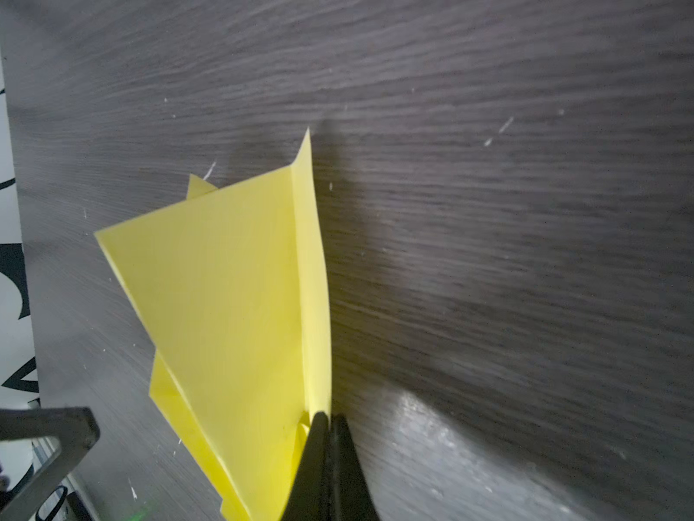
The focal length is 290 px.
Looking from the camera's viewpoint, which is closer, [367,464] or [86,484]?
[367,464]

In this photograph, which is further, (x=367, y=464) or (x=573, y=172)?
(x=367, y=464)

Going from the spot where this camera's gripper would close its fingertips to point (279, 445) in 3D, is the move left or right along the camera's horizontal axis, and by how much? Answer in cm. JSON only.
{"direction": "left", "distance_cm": 2.3}

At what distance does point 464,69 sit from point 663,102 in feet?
0.146

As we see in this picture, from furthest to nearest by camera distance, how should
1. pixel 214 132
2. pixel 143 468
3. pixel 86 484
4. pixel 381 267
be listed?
pixel 86 484, pixel 143 468, pixel 214 132, pixel 381 267

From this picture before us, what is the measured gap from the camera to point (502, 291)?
8.8 centimetres

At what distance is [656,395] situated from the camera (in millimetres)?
73

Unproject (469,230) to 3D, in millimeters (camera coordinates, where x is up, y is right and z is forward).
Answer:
(9, 37, 90)

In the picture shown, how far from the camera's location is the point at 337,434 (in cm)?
8.4

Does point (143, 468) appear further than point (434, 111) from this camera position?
Yes

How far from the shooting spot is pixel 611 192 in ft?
0.240

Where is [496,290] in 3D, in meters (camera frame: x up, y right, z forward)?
(-0.008, 0.044, 0.088)

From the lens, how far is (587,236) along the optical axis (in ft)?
0.251

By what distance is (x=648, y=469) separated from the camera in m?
0.075

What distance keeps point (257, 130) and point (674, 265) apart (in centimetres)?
14.1

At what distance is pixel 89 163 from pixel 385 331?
273 millimetres

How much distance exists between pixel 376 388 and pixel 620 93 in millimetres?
107

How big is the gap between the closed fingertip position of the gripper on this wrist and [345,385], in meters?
0.028

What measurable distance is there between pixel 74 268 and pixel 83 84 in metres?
0.162

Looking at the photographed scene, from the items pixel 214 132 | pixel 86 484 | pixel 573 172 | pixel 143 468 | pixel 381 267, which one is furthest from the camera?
pixel 86 484

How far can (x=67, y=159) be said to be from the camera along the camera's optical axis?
0.256m

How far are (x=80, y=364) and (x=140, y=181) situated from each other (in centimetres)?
24.2

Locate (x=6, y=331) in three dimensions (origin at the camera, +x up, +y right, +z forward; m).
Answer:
(-0.103, -0.534, 0.435)

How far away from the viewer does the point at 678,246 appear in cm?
6.9

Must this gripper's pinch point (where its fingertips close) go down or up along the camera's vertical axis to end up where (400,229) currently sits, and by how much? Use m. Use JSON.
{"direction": "up", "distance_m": 0.061}

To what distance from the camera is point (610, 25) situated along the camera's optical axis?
70mm

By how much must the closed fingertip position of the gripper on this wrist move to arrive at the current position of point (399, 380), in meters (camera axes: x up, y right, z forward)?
(0.010, 0.024, 0.014)
